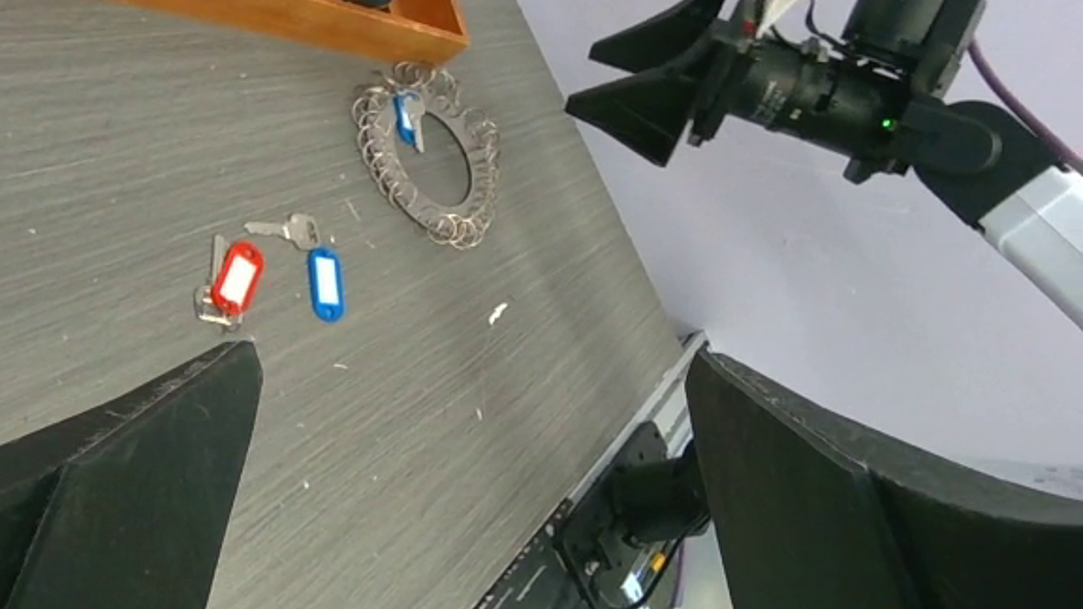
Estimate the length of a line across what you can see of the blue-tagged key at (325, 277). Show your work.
Real size ≈ 4.9 cm
Edges: (323, 246), (330, 321)
Size in the image = sqrt((330 - 323)^2 + (321 - 246)^2) = 75 px
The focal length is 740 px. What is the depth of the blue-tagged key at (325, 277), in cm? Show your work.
Depth = focal length * real size / size in the image = 740 * 4.9 / 75 = 48.3 cm
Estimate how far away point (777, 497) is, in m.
0.104
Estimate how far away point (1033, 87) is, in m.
0.641
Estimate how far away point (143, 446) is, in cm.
9.8
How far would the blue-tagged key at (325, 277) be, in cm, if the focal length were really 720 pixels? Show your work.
Depth = focal length * real size / size in the image = 720 * 4.9 / 75 = 47.0 cm
